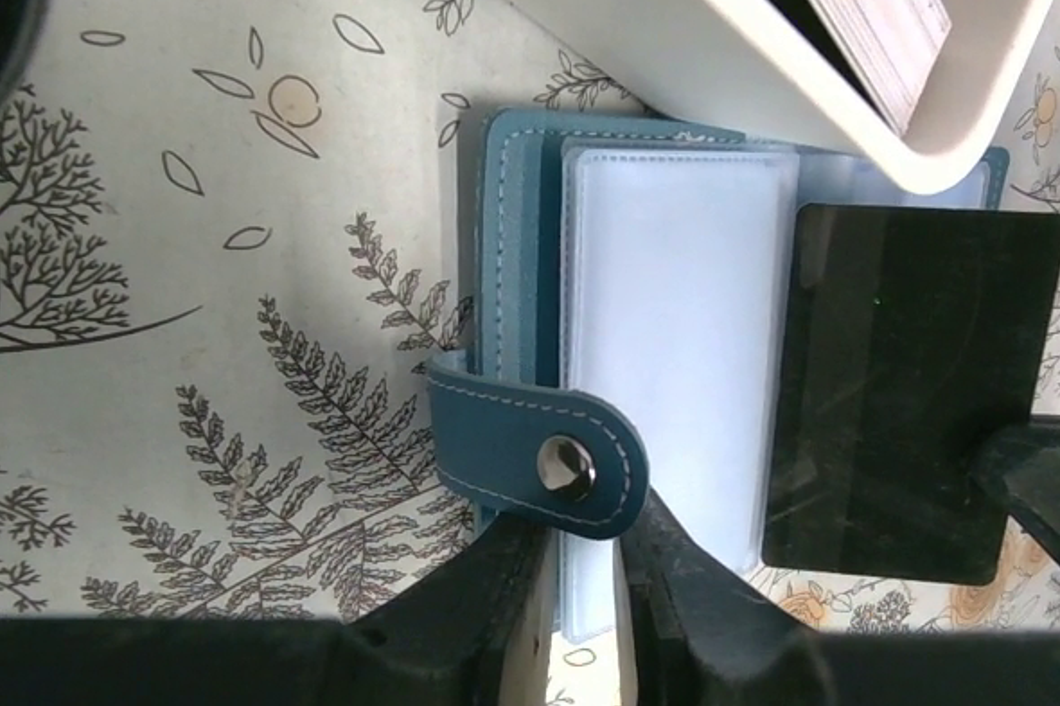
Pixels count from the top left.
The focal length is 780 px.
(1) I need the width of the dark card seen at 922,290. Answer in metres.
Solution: 0.053 m.
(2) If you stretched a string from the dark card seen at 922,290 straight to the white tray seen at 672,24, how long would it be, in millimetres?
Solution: 90 mm.
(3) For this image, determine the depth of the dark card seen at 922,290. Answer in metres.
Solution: 0.160 m.
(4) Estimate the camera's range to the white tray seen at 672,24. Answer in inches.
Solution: 3.7 in.
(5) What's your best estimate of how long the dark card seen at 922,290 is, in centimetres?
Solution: 8.3 cm.
